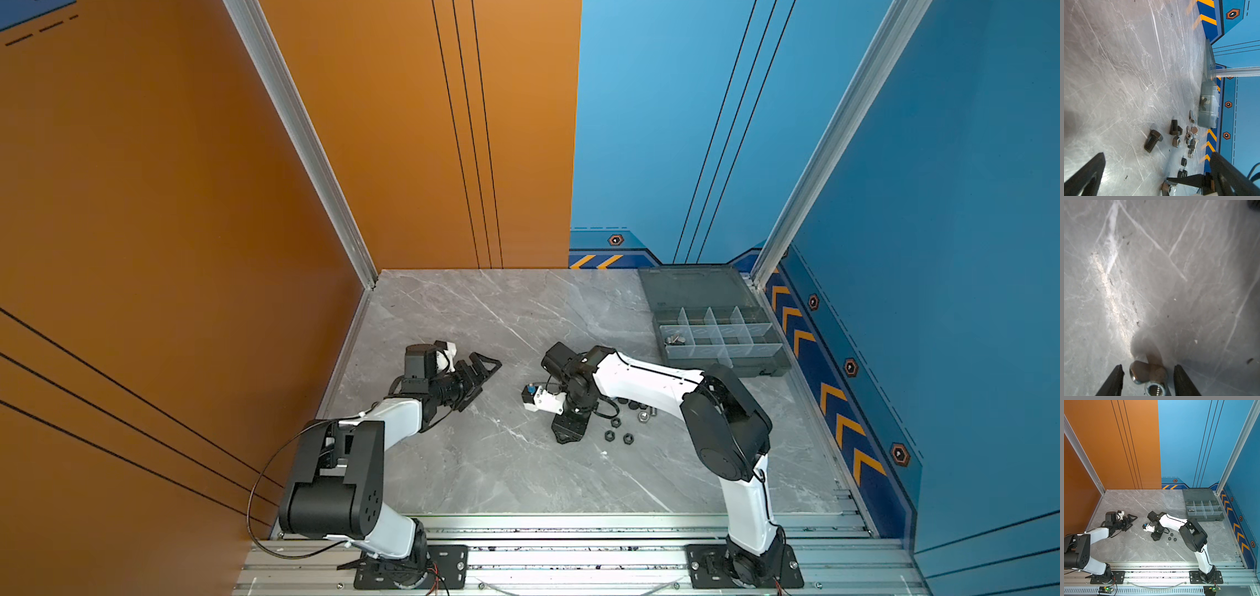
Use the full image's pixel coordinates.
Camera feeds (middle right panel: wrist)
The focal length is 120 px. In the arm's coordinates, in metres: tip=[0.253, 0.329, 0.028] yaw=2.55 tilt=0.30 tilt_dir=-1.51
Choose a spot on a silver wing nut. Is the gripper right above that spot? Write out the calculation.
Silver wing nut: at (1148, 375)
Spot straight below the gripper: (1146, 371)
Gap right in the picture: about 0.002 m
Gap up in the picture: about -0.002 m
Picture right, in the arm's axes = (cos(yaw), sin(yaw)) = (cos(2.55), sin(2.55)) = (-0.830, 0.558)
Picture up, in the arm's axes = (-sin(yaw), cos(yaw)) = (-0.558, -0.830)
Move = gap right * picture right + gap up * picture up = 0.002 * (-0.830, 0.558) + (-0.002) * (-0.558, -0.830) = (-0.001, 0.003) m
Goal = tip + move = (0.253, 0.329) + (-0.001, 0.003) = (0.252, 0.332) m
Distance to move = sqrt((-0.001)^2 + 0.003^2) = 0.003 m
Lined up (within 0.02 m)? 0.003 < 0.02, so yes
